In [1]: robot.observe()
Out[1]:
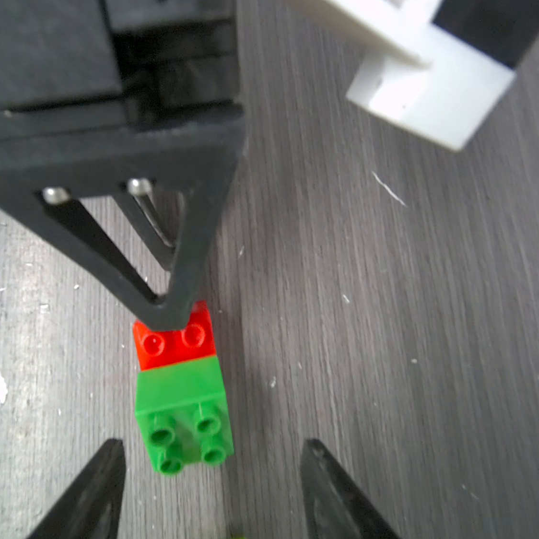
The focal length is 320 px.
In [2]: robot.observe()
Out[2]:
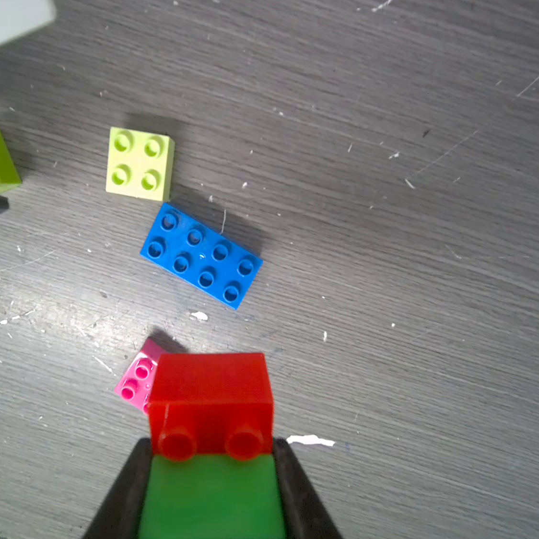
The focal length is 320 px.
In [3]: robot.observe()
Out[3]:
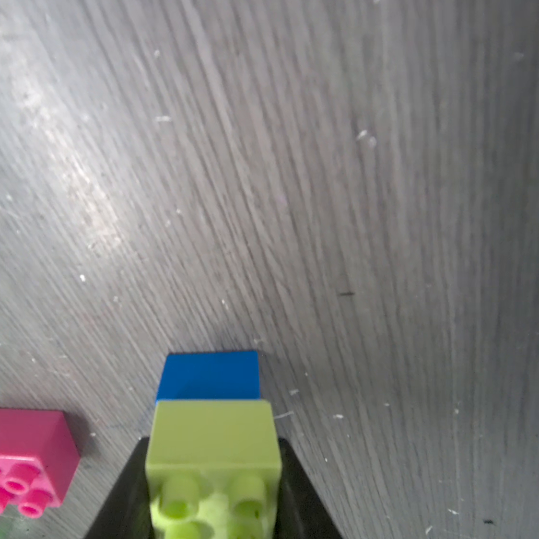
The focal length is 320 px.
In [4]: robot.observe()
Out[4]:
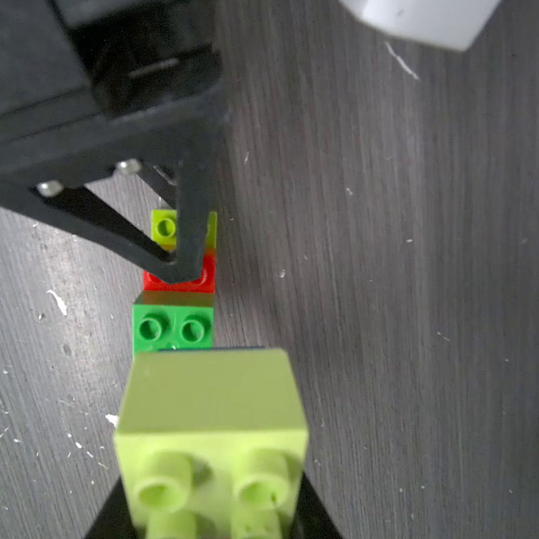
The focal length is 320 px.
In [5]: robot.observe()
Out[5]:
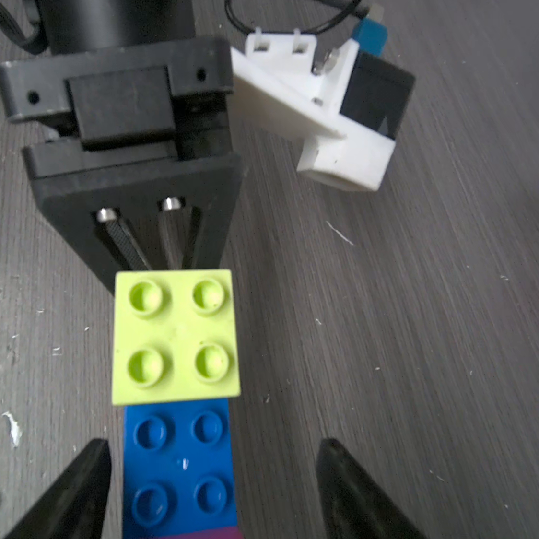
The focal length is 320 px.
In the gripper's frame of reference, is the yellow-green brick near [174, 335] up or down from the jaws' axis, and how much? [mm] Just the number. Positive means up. 35
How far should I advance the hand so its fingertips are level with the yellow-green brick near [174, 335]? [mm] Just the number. 6
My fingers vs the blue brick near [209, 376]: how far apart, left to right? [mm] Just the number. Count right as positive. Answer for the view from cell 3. -5
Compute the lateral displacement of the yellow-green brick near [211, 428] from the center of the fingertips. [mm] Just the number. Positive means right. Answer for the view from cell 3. -3
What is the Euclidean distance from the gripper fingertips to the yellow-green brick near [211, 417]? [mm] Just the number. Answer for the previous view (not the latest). 43
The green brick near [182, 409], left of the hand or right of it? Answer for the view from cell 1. left
